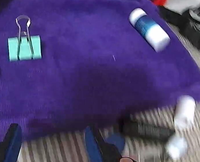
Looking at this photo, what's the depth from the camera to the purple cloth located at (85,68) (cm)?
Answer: 22.8 centimeters
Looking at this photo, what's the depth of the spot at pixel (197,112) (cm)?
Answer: 25.5 centimeters
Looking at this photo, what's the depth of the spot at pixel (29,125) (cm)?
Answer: 13.9 centimeters
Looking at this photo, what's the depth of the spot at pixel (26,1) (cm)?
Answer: 23.9 centimeters
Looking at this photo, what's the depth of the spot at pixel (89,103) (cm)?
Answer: 20.0 centimeters
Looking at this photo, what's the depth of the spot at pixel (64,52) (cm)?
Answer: 23.3 centimeters
